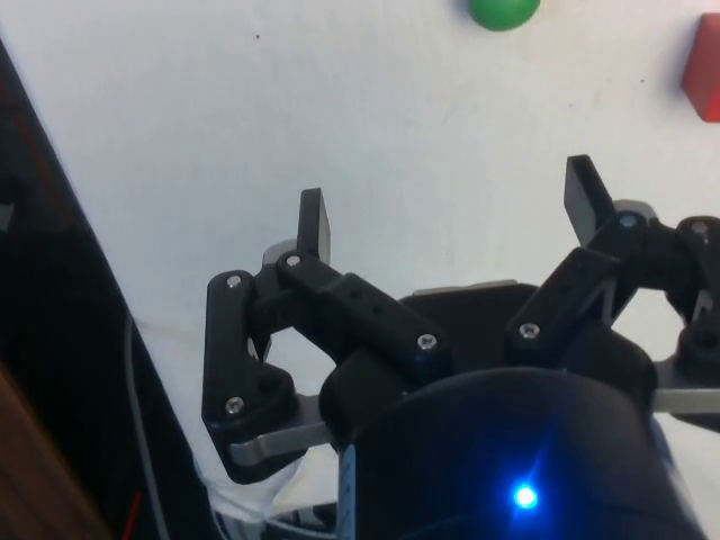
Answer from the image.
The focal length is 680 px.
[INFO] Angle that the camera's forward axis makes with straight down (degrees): 42 deg
